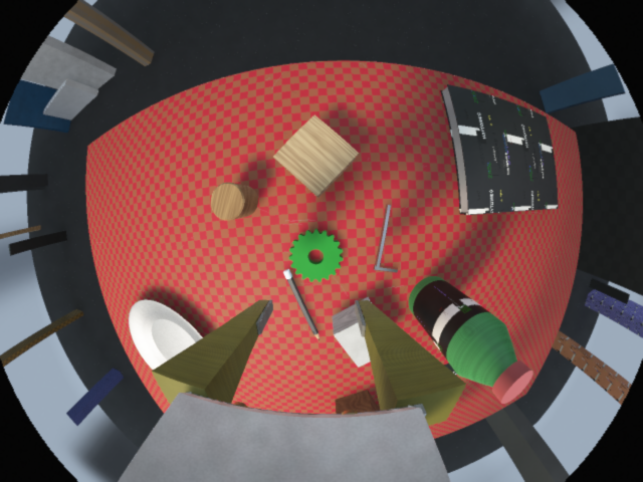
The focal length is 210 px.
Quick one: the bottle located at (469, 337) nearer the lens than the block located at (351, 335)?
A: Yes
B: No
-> A
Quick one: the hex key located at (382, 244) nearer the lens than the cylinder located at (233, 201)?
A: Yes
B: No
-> B
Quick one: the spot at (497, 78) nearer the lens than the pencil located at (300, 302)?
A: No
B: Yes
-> A
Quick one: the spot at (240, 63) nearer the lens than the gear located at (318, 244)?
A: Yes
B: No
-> B
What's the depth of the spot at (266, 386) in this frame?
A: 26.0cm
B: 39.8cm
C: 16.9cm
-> A
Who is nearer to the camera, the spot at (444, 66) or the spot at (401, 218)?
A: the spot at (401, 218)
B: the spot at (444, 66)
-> A
